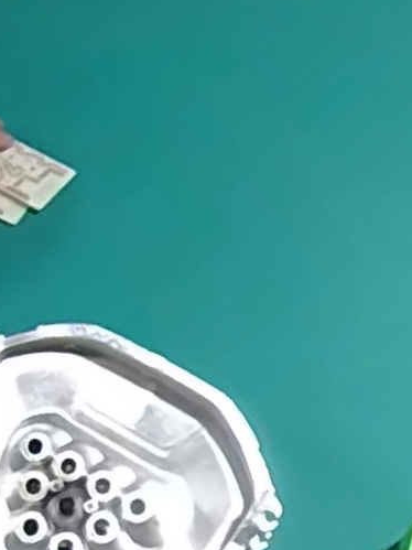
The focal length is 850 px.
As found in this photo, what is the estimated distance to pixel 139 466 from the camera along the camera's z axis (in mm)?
348

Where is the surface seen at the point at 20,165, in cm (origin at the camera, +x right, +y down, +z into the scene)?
(-11.2, -6.6, 50.7)

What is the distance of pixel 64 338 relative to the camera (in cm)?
36.3

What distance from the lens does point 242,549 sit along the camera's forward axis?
330 mm

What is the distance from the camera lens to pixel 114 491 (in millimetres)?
329

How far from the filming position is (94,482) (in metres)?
0.330

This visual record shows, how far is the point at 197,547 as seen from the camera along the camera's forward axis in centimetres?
34.0

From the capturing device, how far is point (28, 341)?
0.364 metres

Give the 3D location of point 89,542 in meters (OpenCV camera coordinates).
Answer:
(-0.045, 0.104, 0.322)

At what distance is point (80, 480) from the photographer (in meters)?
0.331

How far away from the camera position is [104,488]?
32.8 centimetres

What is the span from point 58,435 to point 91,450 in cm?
1.5

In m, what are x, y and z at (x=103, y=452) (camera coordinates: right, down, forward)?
(-0.043, 0.075, 0.350)
